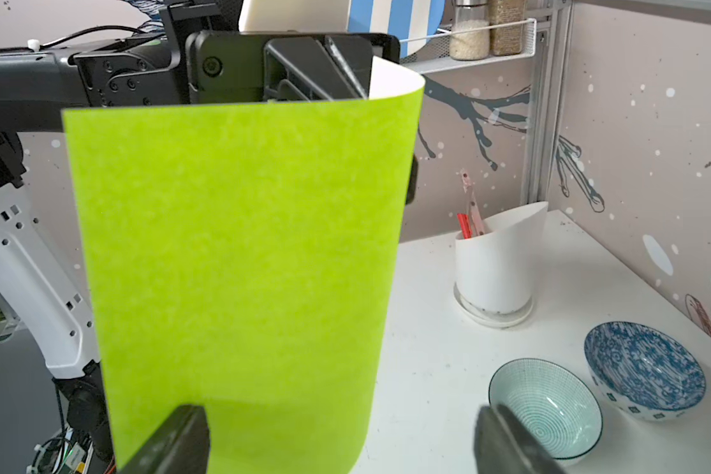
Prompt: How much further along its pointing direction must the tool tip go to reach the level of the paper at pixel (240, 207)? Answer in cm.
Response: 1.1 centimetres

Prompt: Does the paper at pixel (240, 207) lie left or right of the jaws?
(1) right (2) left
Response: 2

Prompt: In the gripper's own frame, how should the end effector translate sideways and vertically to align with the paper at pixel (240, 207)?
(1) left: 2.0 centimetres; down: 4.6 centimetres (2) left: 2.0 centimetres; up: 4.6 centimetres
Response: 2

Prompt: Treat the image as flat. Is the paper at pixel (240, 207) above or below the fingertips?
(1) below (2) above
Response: 2

